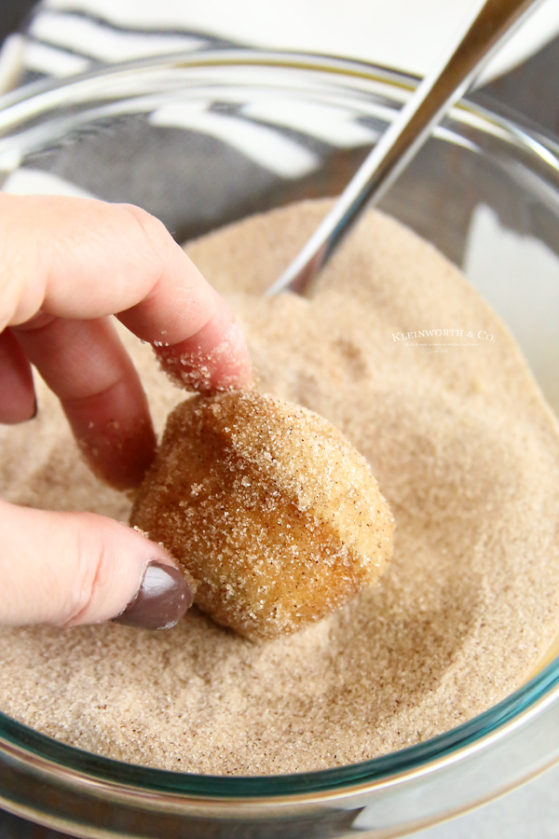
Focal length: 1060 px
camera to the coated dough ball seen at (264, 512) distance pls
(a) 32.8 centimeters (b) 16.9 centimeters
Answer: b
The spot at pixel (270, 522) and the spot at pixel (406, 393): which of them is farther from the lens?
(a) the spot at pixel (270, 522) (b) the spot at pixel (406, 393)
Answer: b
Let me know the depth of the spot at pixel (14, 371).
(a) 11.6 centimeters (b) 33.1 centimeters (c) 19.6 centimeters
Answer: c
